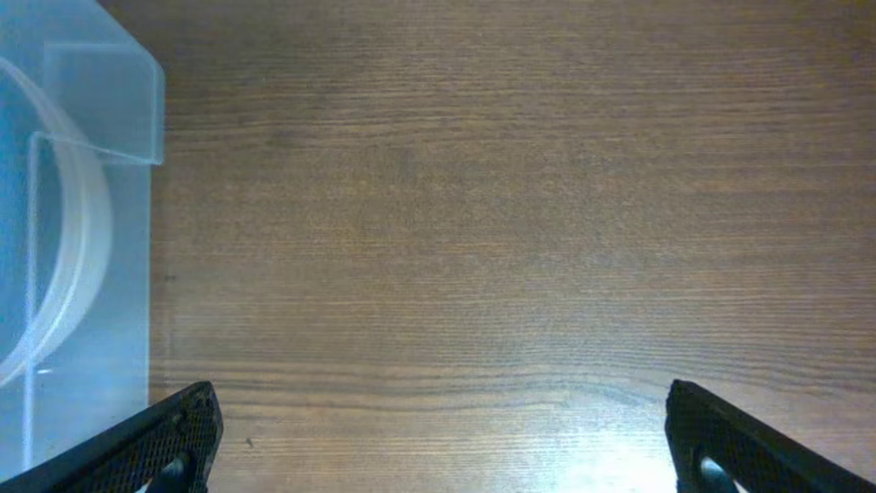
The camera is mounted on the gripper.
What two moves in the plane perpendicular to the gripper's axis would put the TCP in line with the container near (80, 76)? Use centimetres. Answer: To center the container near (80, 76) on the tool axis, the gripper moves 17.1 cm to the left and 5.7 cm up.
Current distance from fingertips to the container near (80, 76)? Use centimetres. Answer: The fingertips are 23.7 cm from the container near (80, 76).
